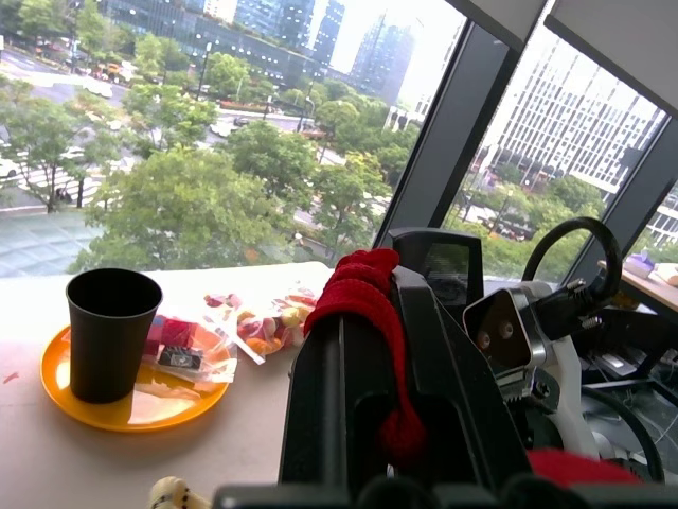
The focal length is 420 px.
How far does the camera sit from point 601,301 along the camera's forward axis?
0.185 m

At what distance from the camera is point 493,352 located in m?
0.199

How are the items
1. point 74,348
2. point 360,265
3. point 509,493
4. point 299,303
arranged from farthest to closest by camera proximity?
1. point 299,303
2. point 74,348
3. point 360,265
4. point 509,493

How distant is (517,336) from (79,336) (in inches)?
14.74

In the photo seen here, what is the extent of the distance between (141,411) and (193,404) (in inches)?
2.05

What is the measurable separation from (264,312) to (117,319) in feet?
1.004

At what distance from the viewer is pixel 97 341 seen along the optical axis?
15.02 inches

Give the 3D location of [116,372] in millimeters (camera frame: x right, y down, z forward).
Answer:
(-218, 113, 405)

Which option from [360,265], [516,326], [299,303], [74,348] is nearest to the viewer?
[360,265]

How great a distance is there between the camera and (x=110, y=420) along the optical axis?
1.330 feet

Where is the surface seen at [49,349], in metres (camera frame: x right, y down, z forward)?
(-0.313, 0.100, 0.448)

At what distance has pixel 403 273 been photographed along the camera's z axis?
8.6 cm

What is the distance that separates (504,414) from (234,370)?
1.596 ft

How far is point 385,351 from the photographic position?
0.066 metres

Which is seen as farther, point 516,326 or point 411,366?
point 516,326

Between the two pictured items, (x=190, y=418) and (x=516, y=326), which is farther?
(x=190, y=418)

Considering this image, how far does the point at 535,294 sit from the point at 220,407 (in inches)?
15.11

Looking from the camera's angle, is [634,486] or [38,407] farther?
[38,407]

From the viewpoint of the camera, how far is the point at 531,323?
7.54 inches

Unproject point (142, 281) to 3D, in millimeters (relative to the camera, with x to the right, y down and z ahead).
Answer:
(-217, 27, 460)

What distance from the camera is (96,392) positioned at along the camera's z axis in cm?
40.8

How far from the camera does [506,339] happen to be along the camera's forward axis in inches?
7.65

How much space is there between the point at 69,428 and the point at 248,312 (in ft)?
0.917
